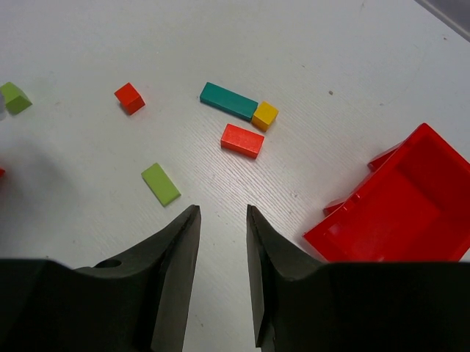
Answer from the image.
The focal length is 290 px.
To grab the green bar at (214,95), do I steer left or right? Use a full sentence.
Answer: To center on the green bar at (214,95), the arm must translate left.
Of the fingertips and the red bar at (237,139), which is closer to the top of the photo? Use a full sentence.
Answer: The red bar at (237,139) is closer to the top edge than the fingertips.
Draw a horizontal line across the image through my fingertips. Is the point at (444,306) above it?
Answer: No.
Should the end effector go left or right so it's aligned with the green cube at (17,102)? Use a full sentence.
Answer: The green cube at (17,102) is positioned to the gripper's left.
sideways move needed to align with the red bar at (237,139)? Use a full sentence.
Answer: With respect to the gripper tips, the lateral displacement of the red bar at (237,139) is 0.3 inches to the right.
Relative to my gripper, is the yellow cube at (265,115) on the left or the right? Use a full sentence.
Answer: To bring the tool in line with the yellow cube at (265,115), nudge it right.
